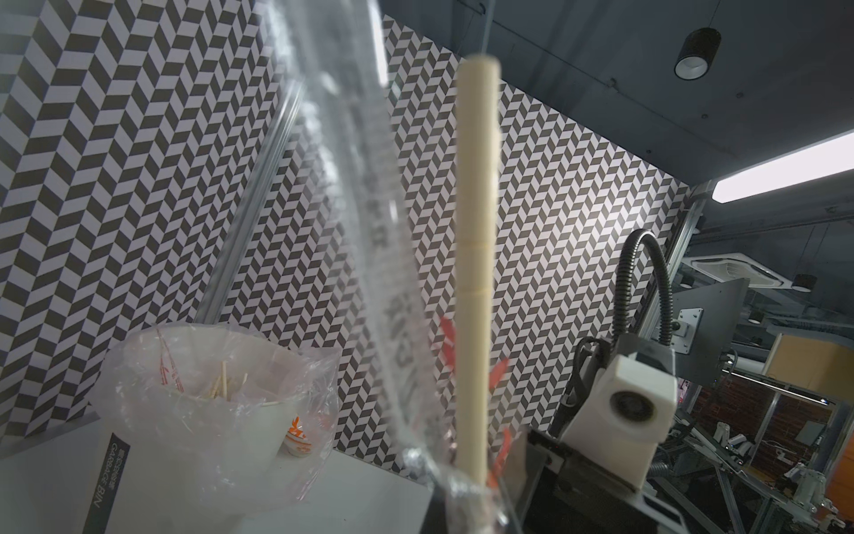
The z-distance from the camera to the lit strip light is 21.6 in.
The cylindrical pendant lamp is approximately 5.8 in in width.
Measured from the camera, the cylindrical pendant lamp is 53.2 in away.
